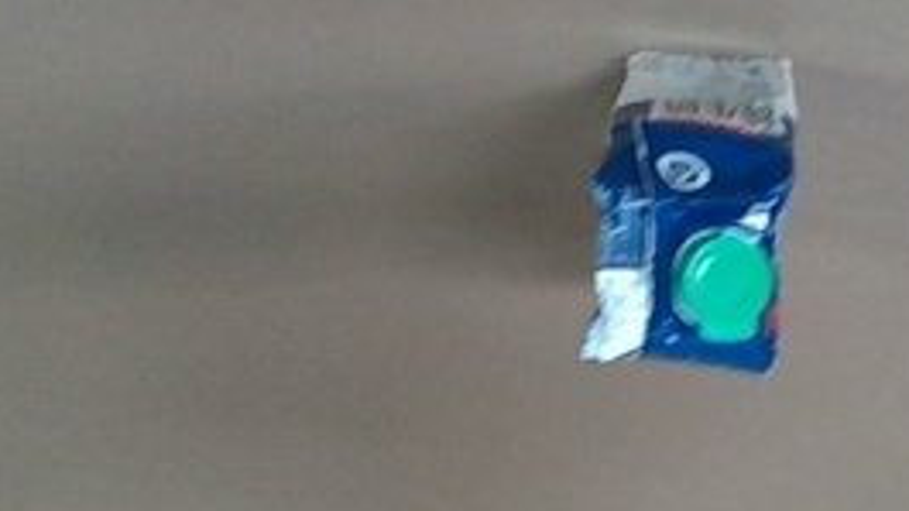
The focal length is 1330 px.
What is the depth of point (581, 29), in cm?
62.0
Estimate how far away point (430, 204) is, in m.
0.644
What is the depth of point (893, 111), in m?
0.624
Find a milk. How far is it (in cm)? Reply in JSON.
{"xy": [698, 255], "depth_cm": 43.5}
